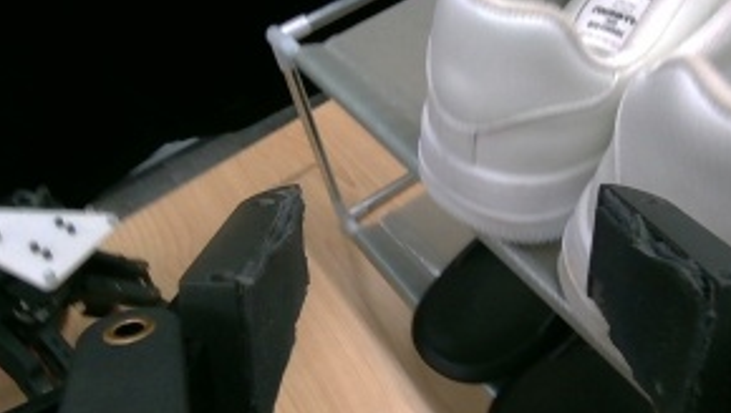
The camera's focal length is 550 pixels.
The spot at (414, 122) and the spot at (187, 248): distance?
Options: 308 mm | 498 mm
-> 308 mm
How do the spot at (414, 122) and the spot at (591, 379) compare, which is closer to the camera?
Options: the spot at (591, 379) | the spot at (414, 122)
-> the spot at (414, 122)
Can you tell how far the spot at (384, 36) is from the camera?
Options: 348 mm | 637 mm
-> 348 mm
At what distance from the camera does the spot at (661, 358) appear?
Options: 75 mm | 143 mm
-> 75 mm
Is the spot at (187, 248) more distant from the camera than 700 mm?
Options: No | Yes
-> No
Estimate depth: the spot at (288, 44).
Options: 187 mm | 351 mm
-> 351 mm
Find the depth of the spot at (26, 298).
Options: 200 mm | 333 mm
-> 333 mm
